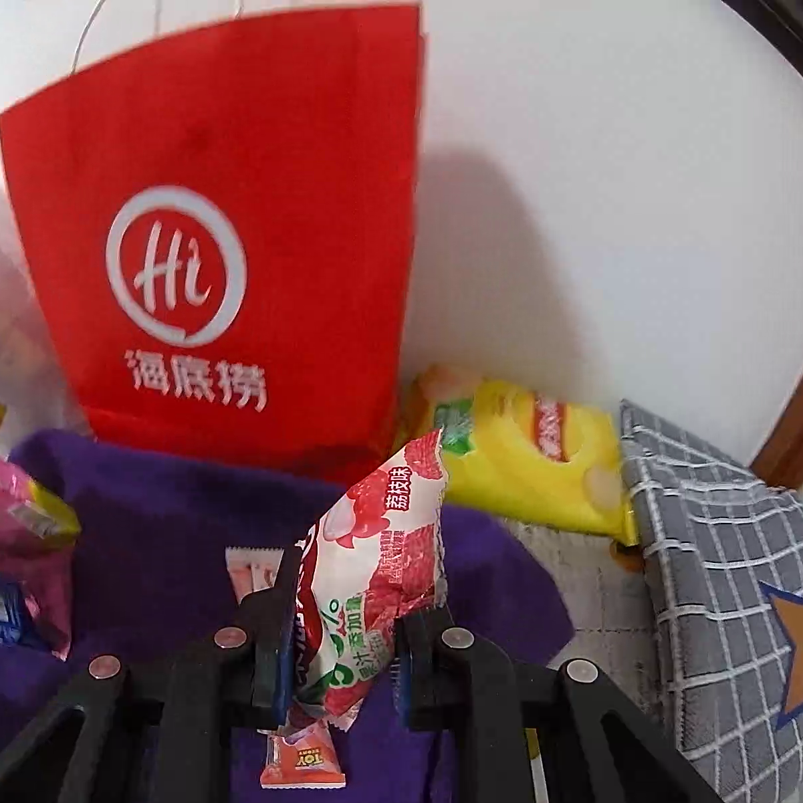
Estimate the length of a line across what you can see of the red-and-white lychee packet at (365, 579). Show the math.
Actual size ≈ 3.3 cm
Endpoints: (299, 576), (445, 584)
Size in pixels = sqrt((445 - 299)^2 + (584 - 576)^2) = 146 px
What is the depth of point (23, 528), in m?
0.170
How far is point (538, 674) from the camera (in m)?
0.069
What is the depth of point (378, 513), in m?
0.088
